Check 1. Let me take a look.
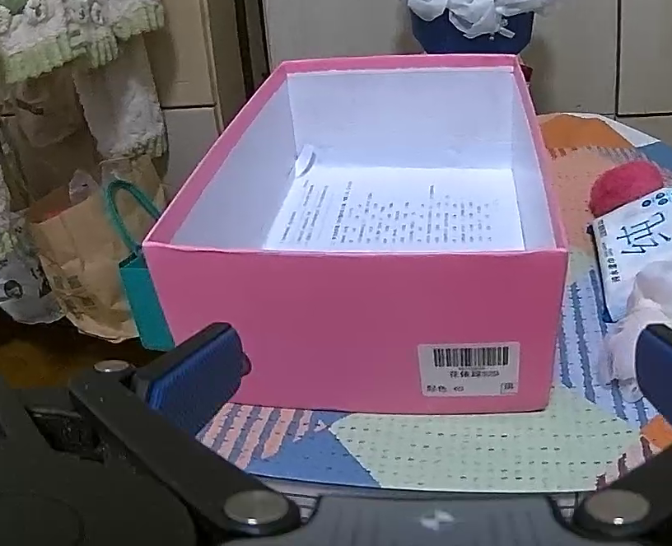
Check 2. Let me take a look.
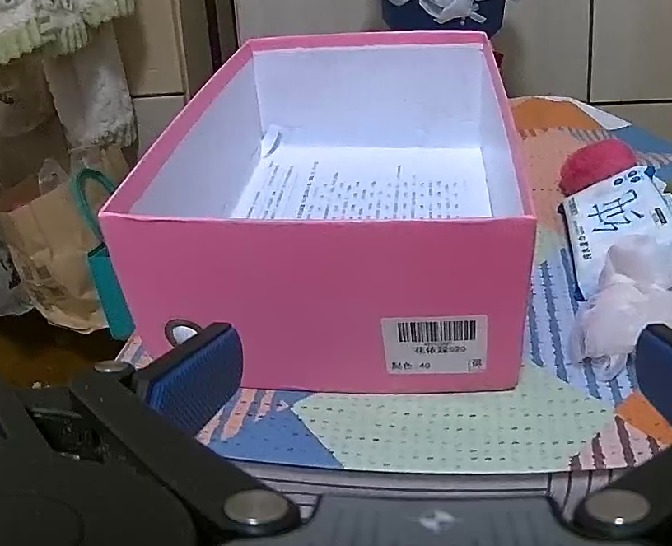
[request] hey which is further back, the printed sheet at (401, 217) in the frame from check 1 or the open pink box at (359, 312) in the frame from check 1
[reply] The printed sheet
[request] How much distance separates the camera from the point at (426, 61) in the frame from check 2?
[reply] About 48.4 centimeters
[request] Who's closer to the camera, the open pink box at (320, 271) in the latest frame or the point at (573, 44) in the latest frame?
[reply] The open pink box at (320, 271) in the latest frame
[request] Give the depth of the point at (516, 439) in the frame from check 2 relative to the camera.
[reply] About 28.1 centimeters
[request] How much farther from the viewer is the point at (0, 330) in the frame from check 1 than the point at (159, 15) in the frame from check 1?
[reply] About 40.4 centimeters
